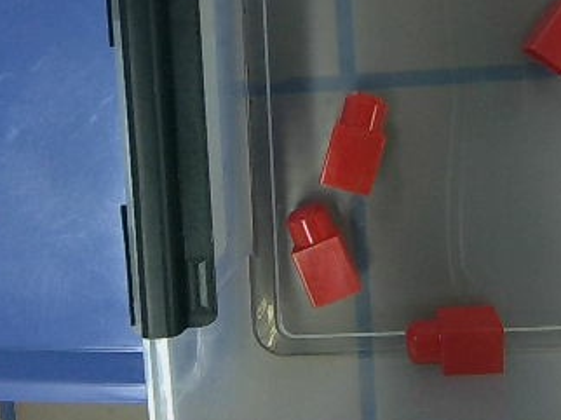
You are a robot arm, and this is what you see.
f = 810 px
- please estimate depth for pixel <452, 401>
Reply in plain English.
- In this image, the depth of pixel <452, 401> is roughly 0.523 m.
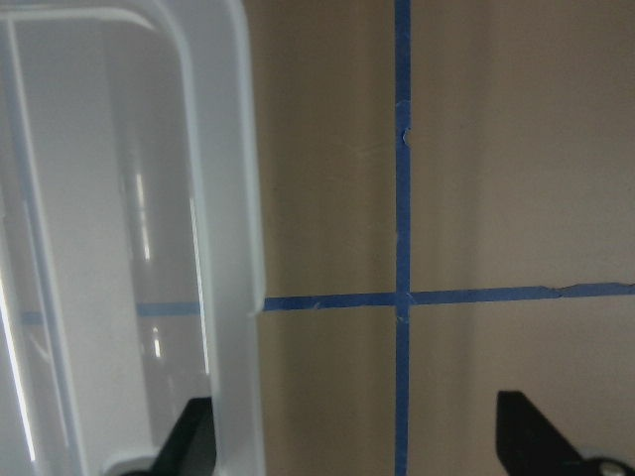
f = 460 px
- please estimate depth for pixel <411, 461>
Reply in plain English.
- In this image, the depth of pixel <411, 461> is roughly 0.367 m.
